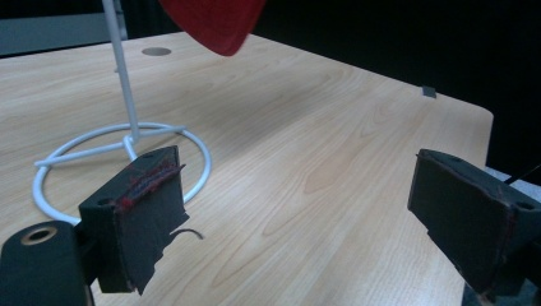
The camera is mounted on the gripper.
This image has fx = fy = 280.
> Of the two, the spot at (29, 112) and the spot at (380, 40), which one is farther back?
the spot at (380, 40)
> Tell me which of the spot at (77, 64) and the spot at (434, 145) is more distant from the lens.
the spot at (77, 64)
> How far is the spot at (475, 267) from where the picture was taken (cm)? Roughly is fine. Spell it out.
seven centimetres
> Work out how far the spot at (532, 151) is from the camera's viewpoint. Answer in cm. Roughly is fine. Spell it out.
one hundred five centimetres
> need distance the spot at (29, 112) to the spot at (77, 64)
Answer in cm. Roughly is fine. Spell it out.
fifteen centimetres
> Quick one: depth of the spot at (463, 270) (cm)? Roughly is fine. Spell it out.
eight centimetres
